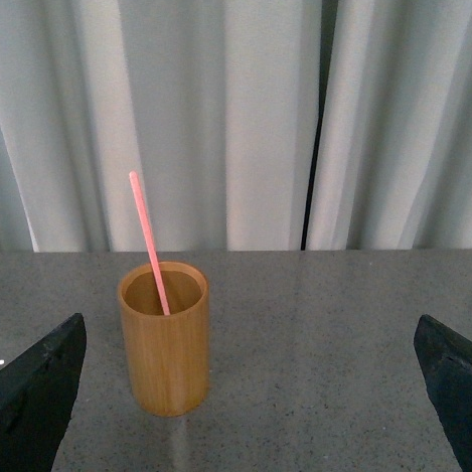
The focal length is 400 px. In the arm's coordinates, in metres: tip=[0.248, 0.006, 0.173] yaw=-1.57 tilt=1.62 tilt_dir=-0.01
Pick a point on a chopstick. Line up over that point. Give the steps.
Chopstick: pixel (147, 241)
Going straight down, the gripper lands: below the picture
Error right in the picture ≈ -0.070 m
Error up in the picture ≈ 0.255 m
Picture right, in the arm's axes = (cos(yaw), sin(yaw)) = (cos(-1.57), sin(-1.57)) = (0.001, -1.000)
Picture up, in the arm's axes = (-sin(yaw), cos(yaw)) = (1.000, 0.001)
Move = error right · picture right + error up · picture up = -0.070 · (0.001, -1.000) + 0.255 · (1.000, 0.001) = (0.255, 0.070) m
Target = tip + move = (0.248, 0.006) + (0.255, 0.070) = (0.503, 0.076) m
Distance to move = √(0.255² + 0.070²) = 0.264 m
Lined up before the move (within 0.02 m)? 0.264 ≥ 0.02, so no
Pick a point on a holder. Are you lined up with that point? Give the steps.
Holder: pixel (164, 361)
Going straight down, the gripper lands: below the picture
Error right in the picture ≈ -0.052 m
Error up in the picture ≈ 0.180 m
Picture right, in the arm's axes = (cos(yaw), sin(yaw)) = (cos(-1.57), sin(-1.57)) = (0.001, -1.000)
Picture up, in the arm's axes = (-sin(yaw), cos(yaw)) = (1.000, 0.001)
Move = error right · picture right + error up · picture up = -0.052 · (0.001, -1.000) + 0.180 · (1.000, 0.001) = (0.180, 0.052) m
Target = tip + move = (0.248, 0.006) + (0.180, 0.052) = (0.428, 0.058) m
Distance to move = √(0.180² + 0.052²) = 0.187 m
Lined up (within 0.02 m)? 0.187 ≥ 0.02, so no
